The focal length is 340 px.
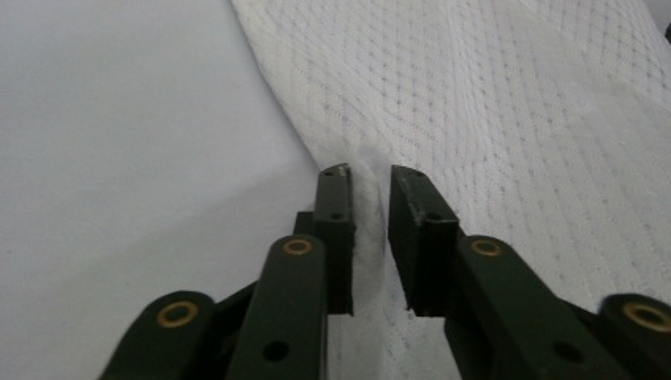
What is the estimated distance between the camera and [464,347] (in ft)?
0.217

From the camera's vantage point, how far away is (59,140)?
0.099 metres

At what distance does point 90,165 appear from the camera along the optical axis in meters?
0.099

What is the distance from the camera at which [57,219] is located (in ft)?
0.301

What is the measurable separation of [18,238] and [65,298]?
0.79 inches

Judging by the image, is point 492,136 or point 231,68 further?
point 492,136

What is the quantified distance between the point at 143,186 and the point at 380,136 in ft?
0.247

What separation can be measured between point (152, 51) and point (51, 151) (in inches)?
1.79

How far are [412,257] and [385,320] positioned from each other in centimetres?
2.9

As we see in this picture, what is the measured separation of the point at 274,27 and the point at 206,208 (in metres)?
0.071

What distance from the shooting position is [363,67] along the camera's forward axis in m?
0.137

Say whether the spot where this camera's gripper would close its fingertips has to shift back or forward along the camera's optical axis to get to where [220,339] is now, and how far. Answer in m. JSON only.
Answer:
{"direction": "back", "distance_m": 0.051}

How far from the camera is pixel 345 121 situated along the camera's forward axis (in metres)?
0.113

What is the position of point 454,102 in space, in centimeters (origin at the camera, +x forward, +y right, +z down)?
(15.1, 5.3, -3.9)

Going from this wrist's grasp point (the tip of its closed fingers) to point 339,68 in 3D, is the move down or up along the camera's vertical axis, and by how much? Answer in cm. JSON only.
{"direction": "up", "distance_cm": 4.7}

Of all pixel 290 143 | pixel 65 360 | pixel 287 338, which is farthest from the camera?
pixel 290 143

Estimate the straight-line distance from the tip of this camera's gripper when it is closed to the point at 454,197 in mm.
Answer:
37

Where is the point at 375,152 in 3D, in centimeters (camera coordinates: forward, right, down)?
(11.0, 1.3, -1.2)

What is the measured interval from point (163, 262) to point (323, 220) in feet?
0.171

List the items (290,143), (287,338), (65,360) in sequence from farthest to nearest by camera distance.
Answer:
1. (290,143)
2. (65,360)
3. (287,338)

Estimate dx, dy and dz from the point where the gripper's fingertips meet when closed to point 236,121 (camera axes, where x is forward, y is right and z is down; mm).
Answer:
(6, -44, -26)

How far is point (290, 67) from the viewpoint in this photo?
12.0 cm

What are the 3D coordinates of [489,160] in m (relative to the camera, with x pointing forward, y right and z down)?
(0.146, 0.066, -0.013)

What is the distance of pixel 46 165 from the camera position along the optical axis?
96 mm

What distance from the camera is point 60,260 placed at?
0.089 m

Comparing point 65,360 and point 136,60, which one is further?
point 136,60

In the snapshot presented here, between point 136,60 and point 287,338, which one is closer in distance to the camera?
point 287,338
